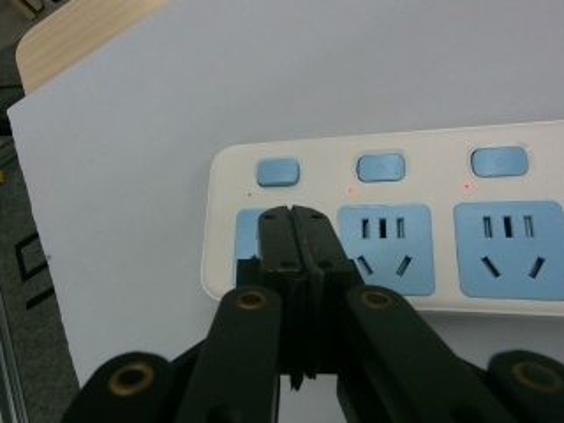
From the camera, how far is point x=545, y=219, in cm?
That's 13.6 cm.
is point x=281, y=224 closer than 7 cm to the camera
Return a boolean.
False
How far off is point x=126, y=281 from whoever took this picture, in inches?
Roughly 7.9 in from the viewpoint.
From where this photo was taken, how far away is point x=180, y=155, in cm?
Close to 21.5 cm.
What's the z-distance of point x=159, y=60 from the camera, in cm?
24.1 cm, roughly.
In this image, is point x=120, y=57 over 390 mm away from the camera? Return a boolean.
False
